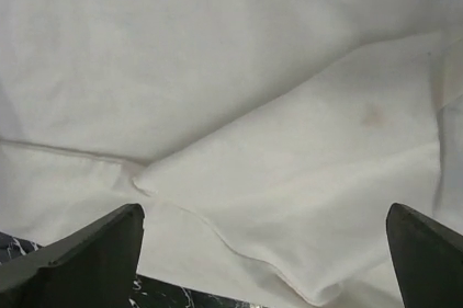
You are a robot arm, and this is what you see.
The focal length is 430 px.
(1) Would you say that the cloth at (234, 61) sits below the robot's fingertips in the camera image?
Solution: no
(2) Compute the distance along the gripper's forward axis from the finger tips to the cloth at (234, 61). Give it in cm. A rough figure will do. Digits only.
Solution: 11
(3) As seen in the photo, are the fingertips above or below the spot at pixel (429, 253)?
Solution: above
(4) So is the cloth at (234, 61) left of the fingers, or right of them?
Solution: left
